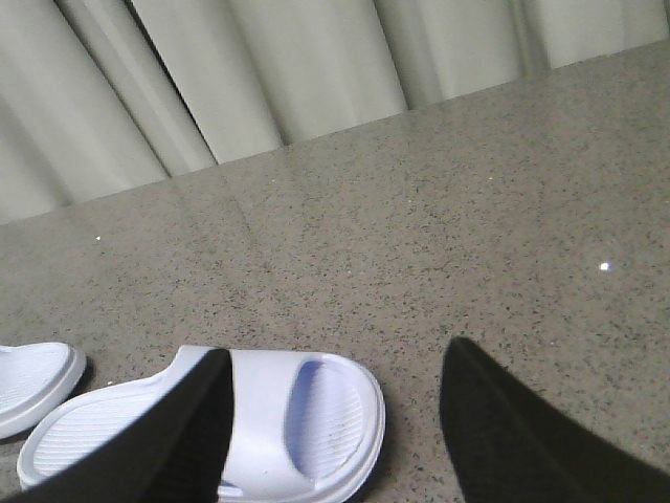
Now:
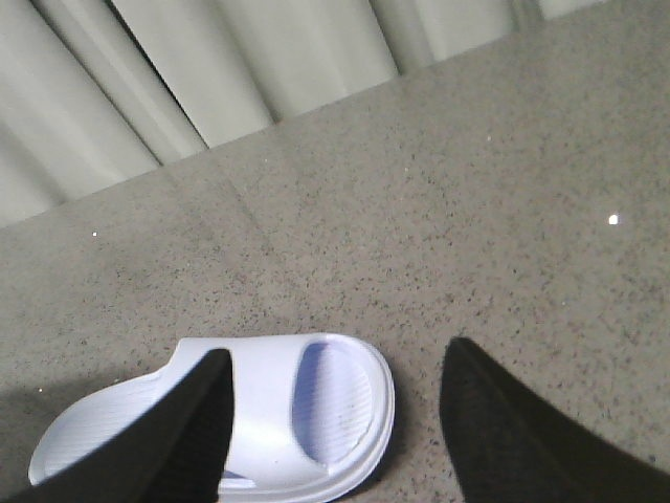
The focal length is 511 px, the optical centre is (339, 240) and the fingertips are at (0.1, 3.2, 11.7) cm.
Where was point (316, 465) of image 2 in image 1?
[304, 479]
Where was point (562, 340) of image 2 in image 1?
[548, 378]
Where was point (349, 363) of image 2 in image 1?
[342, 383]
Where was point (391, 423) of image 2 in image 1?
[379, 444]
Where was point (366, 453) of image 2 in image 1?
[354, 471]
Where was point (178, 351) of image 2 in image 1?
[178, 356]
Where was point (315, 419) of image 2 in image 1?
[306, 436]
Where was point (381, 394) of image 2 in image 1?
[372, 415]
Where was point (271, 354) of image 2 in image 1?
[268, 367]
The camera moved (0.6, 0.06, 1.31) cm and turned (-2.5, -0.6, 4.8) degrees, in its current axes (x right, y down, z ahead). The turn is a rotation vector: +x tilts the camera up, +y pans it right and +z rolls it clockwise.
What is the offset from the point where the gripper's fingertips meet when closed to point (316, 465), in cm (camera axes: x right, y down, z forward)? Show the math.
Same point in image 1: (304, 479)
Lens distortion: small
Corrected for the turn = (304, 479) rotated by (2.5, 0.6, -4.8) degrees = (329, 454)
Disparity in x = 329 - 316 = 13 px
Pixels from centre = 329 - 339 = -10 px
Depth = (focal length * move right - pixels from centre * move ahead) / disparity = (511 * 0.6 - (-10) * 1.31) / 13 = (306.6 - (-13.1)) / 13 = 319.7 / 13 = 24.6 cm
Right of the camera = (x - centre x) * depth / focal length = (316 - 339) * 24.6 / 511 = -1.1 cm
Down from the camera = (y - centre y) * depth / focal length = (465 - 240) * 24.6 / 511 = 10.8 cm
From the fingertips = (right, down, depth) - fingertips = (-1.1, 10.8, 24.6) - (0.1, 3.2, 11.7) = (-1.2, 7.6, 12.9) cm
Between the fingers? no
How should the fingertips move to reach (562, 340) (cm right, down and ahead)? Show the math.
Same point in image 1: (548, 378)
Lens distortion: small
Corrected for the turn = (548, 378) rotated by (2.5, 0.6, -4.8) degrees = (562, 337)
Disparity in y = 337 - 340 = -3 px, too small to triangulate
Depth by eye: about 27.0 cm
Right of the camera = (x - centre x) * depth / focal length = (562 - 339) * 27.0 / 511 = 11.8 cm
Down from the camera = (y - centre y) * depth / focal length = (340 - 240) * 27.0 / 511 = 5.3 cm
From the fingertips = (right, down, depth) - fingertips = (11.8, 5.3, 27.0) - (0.1, 3.2, 11.7) = (11.7, 2.1, 15.3) cm
Between the fingers? no
